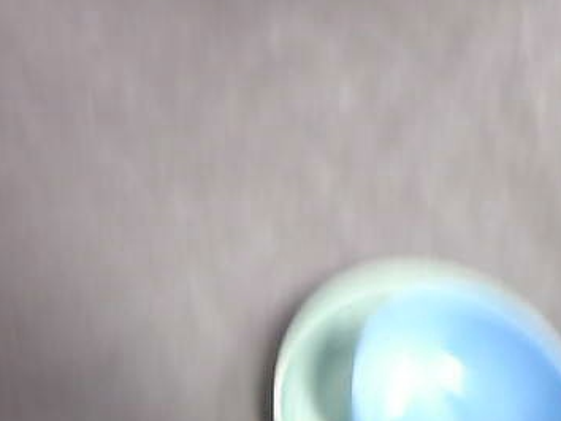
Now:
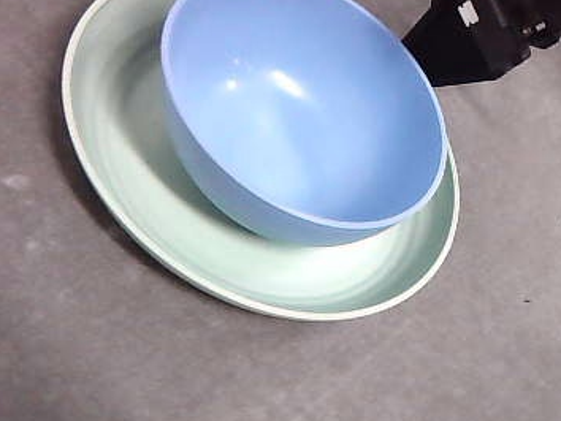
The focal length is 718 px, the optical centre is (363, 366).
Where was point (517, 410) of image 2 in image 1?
out of view
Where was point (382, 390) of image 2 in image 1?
out of view
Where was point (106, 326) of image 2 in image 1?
out of view
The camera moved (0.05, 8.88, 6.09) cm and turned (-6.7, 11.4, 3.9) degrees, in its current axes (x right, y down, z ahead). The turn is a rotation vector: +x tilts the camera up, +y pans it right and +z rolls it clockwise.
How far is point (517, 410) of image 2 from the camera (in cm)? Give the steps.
In image 1: out of view, so can't triangulate
Depth ≈ 39.1 cm
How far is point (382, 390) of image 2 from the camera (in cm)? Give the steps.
In image 1: out of view, so can't triangulate
Depth ≈ 35.6 cm
